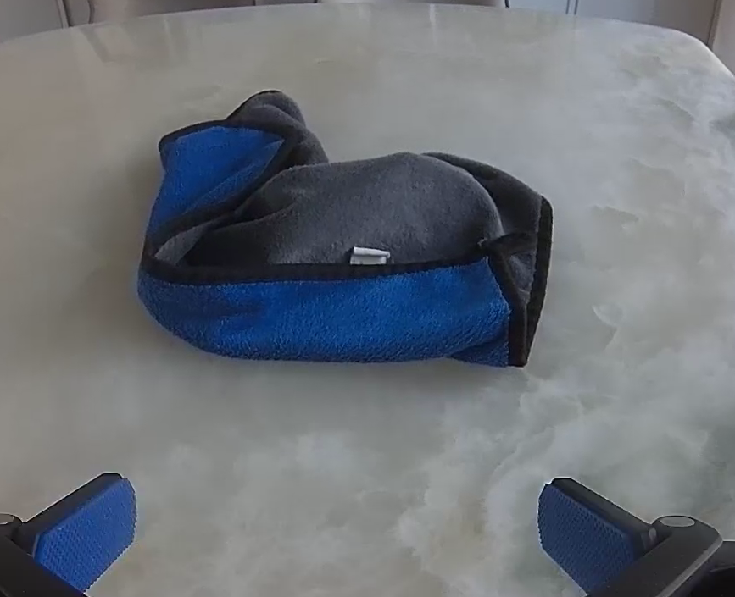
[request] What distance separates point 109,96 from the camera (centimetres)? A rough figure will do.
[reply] 55
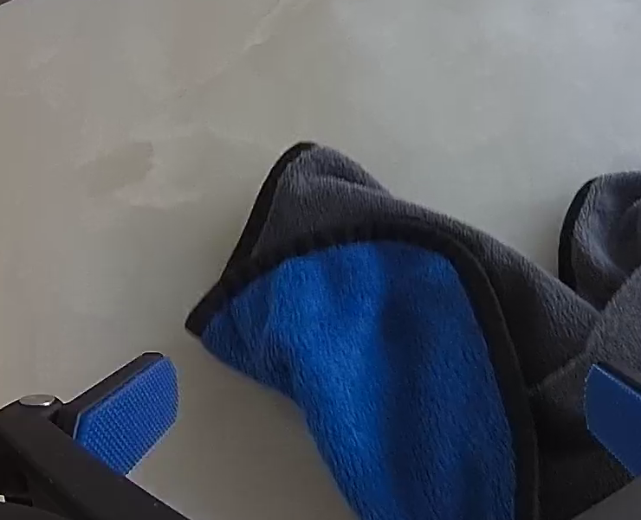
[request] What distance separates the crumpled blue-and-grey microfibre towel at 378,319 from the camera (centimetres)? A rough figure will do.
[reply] 24
